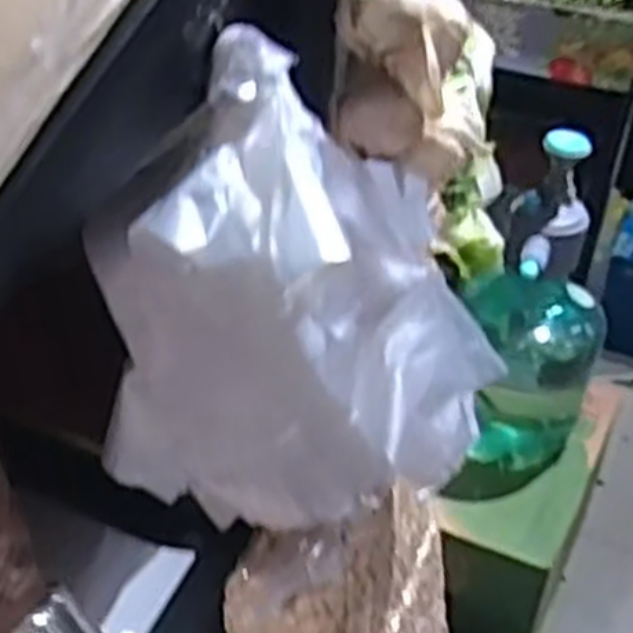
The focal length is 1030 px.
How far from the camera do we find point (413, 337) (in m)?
0.633

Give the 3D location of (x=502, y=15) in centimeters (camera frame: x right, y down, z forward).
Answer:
(32.0, -51.8, 194.9)

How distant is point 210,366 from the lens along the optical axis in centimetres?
61.0

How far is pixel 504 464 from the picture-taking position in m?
1.130

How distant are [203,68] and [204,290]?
0.382ft

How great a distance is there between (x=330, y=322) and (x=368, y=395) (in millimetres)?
67

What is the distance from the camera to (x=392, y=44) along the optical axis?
0.615 metres

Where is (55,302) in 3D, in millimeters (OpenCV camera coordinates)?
(-197, -10, 774)

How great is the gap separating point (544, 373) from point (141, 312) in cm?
65.2

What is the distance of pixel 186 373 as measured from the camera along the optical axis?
0.616 meters

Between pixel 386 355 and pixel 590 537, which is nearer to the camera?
pixel 386 355

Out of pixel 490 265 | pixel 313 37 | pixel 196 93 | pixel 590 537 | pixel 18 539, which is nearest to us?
pixel 196 93

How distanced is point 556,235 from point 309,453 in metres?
0.462

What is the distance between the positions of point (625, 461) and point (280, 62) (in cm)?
172.2

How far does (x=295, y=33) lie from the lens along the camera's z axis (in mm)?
622

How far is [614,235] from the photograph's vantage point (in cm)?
240.0

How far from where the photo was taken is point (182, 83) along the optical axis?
55.5 centimetres

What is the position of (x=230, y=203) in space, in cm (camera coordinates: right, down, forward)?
(-4.5, -5.7, 54.8)

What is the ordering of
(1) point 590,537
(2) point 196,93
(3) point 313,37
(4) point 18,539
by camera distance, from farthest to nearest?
(1) point 590,537, (4) point 18,539, (3) point 313,37, (2) point 196,93

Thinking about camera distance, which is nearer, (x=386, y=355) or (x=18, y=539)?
(x=386, y=355)

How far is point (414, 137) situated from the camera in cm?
68.0

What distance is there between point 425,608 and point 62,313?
1.331 ft

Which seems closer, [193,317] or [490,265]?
[193,317]
